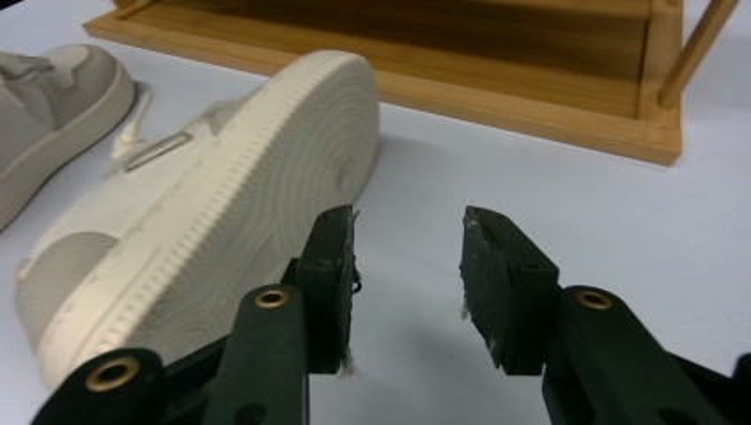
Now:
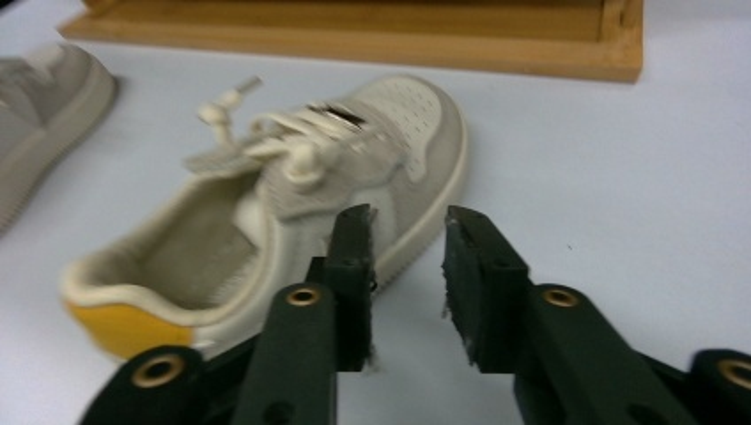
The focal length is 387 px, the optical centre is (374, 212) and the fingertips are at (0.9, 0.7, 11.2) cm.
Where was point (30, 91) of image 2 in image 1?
[49, 91]
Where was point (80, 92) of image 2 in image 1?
[99, 97]
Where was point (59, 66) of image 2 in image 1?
[81, 66]
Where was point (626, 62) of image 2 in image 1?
[664, 144]
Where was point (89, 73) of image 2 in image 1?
[113, 76]
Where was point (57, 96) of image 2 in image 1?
[75, 98]
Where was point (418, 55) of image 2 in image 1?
[452, 106]
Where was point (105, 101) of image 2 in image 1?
[125, 108]
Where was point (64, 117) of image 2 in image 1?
[79, 121]
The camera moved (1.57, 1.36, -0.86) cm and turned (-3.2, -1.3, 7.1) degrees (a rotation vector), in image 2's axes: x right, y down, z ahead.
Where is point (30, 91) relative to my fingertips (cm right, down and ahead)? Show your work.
In image 1: (49, 91)
Lens distortion: small
Without the rotation = (49, 91) rotated by (3.2, 1.3, -7.1) degrees = (45, 110)
Parallax in y = 110 - 91 = 19 px
Pixels from centre = 110 - 212 = -102 px
Depth = (focal length · move down - pixels from centre · move ahead) / parallax = (387 · 1.36 - (-102) · (-0.86)) / 19 = (526.32 - 87.72) / 19 = 438.6 / 19 = 23.1 cm
Right of the camera ≈ -20.8 cm
Down from the camera ≈ -7.3 cm
From the fingertips = (right, down, depth) - fingertips = (-20.8, -7.3, 23.1) - (0.9, 0.7, 11.2) = (-21.7, -8.0, 11.9) cm
Between the fingers? no
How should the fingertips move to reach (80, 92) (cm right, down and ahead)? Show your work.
In image 1: (99, 97)
Lens distortion: small
Without the rotation = (99, 97) rotated by (3.2, 1.3, -7.1) degrees = (94, 110)
Parallax in y = 110 - 92 = 18 px
Pixels from centre = 110 - 212 = -102 px
Depth = (focal length · move down - pixels from centre · move ahead) / parallax = (387 · 1.36 - (-102) · (-0.86)) / 18 = (526.32 - 87.72) / 18 = 438.6 / 18 = 24.4 cm
Right of the camera ≈ -18.8 cm
Down from the camera ≈ -7.6 cm
From the fingertips = (right, down, depth) - fingertips = (-18.8, -7.6, 24.4) - (0.9, 0.7, 11.2) = (-19.7, -8.3, 13.2) cm
Between the fingers? no
